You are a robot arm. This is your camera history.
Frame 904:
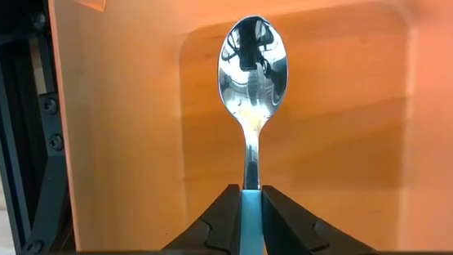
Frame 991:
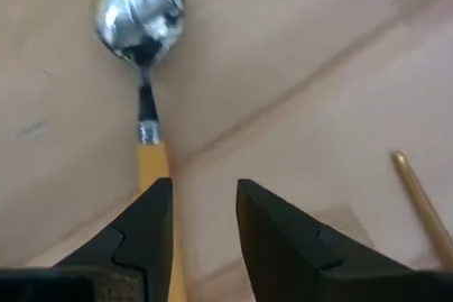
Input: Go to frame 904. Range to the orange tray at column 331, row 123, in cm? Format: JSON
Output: {"answer_cm": 12.5}
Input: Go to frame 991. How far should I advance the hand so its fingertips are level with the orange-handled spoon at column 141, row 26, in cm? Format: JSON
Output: {"answer_cm": 7.0}
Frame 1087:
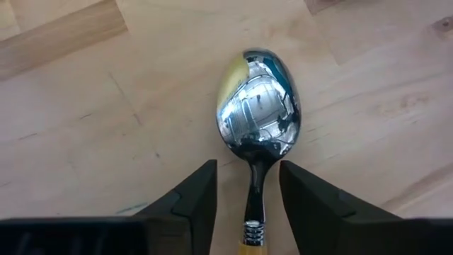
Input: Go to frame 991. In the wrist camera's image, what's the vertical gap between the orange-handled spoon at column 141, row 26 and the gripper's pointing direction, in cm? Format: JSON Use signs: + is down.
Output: {"down_cm": -4.4}
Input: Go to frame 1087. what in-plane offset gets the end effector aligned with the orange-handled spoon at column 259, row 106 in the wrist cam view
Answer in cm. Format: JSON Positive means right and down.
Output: {"right_cm": 0.3, "down_cm": -3.0}
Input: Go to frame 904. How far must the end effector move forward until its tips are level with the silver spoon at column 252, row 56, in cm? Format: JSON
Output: {"answer_cm": 0.9}
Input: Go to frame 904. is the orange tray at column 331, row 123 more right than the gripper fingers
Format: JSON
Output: {"answer": true}
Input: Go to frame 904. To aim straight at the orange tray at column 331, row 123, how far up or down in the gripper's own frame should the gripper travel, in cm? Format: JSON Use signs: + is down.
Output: {"down_cm": -2.4}
